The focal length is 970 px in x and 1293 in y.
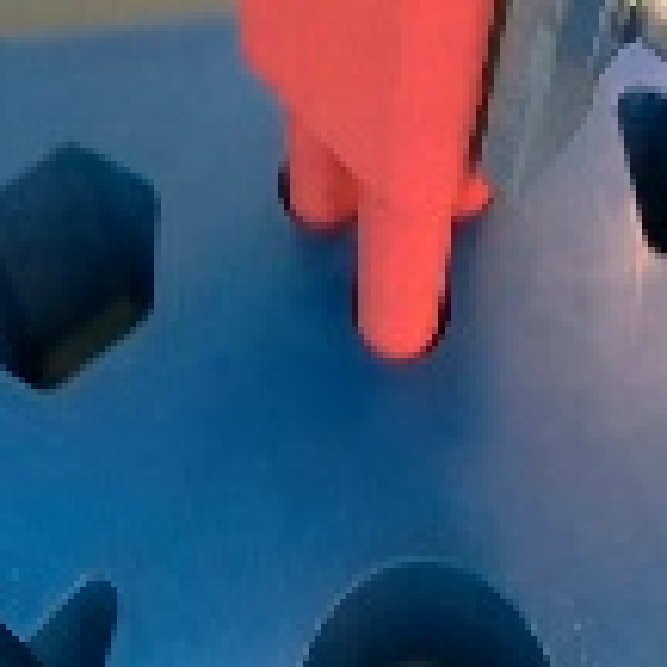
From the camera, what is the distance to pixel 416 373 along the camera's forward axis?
17.8 cm

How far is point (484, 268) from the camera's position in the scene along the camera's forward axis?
185 millimetres

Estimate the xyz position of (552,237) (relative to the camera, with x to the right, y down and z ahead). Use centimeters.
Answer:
(4.2, -1.4, 18.7)

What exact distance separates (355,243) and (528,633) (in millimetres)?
62

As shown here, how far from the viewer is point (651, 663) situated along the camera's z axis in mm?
158

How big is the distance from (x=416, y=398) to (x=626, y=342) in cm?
3.9

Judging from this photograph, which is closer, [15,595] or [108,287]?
[15,595]

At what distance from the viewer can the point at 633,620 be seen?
0.161 meters

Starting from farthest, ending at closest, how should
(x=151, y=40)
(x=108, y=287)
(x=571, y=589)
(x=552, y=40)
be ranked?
(x=108, y=287) → (x=151, y=40) → (x=571, y=589) → (x=552, y=40)

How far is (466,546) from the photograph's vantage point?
166mm

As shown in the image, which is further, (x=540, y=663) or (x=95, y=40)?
(x=95, y=40)

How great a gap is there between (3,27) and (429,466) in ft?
0.586

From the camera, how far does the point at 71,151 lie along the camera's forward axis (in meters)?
0.202

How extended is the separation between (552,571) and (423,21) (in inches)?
3.06

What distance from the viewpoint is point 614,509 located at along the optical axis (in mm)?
167

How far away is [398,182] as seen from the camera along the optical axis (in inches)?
5.59

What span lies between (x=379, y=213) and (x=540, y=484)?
46 millimetres

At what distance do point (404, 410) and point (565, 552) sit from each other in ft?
0.106

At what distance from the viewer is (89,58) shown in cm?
21.0

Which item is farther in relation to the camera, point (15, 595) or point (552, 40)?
point (15, 595)

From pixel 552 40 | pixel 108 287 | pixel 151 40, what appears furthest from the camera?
pixel 108 287

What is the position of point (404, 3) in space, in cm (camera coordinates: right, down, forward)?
(0.9, -3.1, 11.7)

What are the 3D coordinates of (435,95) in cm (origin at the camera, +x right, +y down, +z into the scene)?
(1.4, -2.4, 12.9)
